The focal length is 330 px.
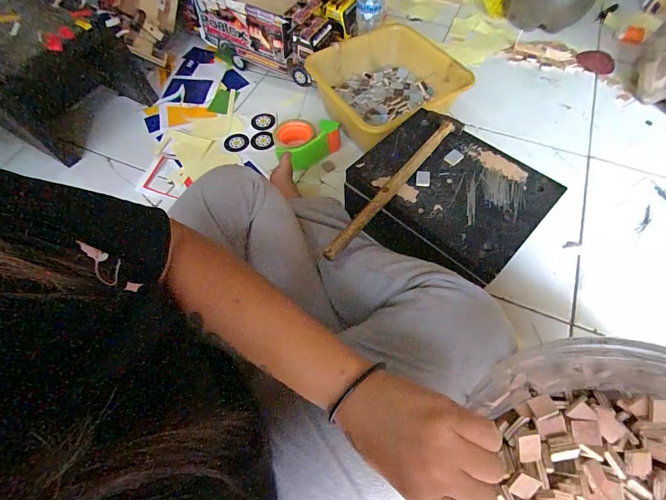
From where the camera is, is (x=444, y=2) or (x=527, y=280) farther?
(x=444, y=2)

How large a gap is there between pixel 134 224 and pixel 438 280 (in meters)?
0.303

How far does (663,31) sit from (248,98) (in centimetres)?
96.4

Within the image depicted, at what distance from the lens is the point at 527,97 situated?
79.7 cm

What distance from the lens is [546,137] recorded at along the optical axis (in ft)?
2.401

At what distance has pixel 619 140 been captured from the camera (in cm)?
72.7

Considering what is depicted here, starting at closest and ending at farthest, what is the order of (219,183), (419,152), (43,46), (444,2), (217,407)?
(217,407)
(219,183)
(419,152)
(43,46)
(444,2)

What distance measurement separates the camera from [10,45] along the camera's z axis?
24.02 inches

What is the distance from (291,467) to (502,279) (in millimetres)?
454

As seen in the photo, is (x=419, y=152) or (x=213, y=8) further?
(x=213, y=8)

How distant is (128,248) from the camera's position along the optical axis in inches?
10.59

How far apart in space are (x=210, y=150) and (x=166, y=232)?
20.96 inches

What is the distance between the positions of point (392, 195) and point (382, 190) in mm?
17

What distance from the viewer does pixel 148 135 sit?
778mm

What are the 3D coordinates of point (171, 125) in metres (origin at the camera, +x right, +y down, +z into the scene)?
(-0.386, -0.296, 0.782)

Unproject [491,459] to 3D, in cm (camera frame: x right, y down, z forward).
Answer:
(10.0, 13.2, 20.5)

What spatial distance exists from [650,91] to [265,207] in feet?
3.018

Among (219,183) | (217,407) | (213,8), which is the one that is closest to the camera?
(217,407)

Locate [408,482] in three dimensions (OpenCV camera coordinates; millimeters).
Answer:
(47, 144, 203)

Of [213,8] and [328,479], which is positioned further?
[213,8]

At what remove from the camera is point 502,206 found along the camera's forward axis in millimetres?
489

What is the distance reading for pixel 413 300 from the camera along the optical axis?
0.357m

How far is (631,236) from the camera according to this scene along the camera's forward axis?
613 millimetres
